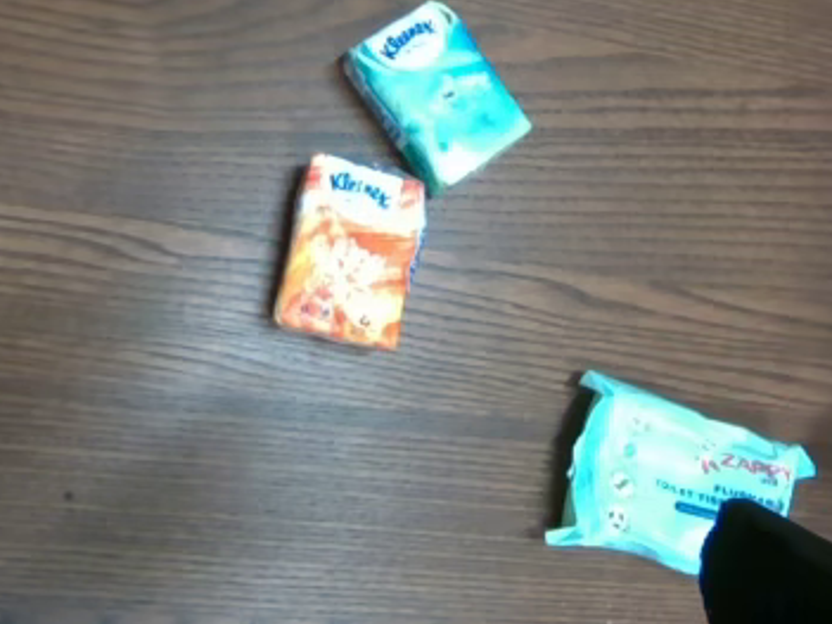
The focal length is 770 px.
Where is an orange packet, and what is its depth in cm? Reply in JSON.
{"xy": [359, 228], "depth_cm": 31.9}
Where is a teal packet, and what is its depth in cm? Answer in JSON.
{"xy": [662, 461], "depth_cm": 34.4}
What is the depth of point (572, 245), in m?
0.374
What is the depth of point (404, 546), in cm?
33.7
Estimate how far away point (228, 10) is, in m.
0.350
